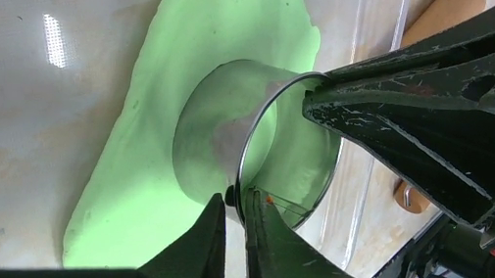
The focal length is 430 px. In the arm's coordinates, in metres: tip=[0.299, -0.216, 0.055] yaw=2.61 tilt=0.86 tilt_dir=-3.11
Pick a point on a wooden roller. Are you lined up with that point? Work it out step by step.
Wooden roller: at (458, 5)
Going straight down, the gripper lands at: (193, 174)
Error right in the picture ≈ 0.217 m
Error up in the picture ≈ 0.045 m
Picture right, in the arm's axes = (cos(yaw), sin(yaw)) = (cos(2.61), sin(2.61)) = (-0.862, 0.507)
Picture up, in the arm's axes = (-sin(yaw), cos(yaw)) = (-0.507, -0.862)
Move = error right × picture right + error up × picture up = 0.217 × (-0.862, 0.507) + 0.045 × (-0.507, -0.862) = (-0.210, 0.071) m
Target = tip + move = (0.299, -0.216) + (-0.210, 0.071) = (0.089, -0.145) m
Distance to move = √((-0.210)² + 0.071²) = 0.222 m
Lined up (within 0.02 m)? 0.222 ≥ 0.02, so no
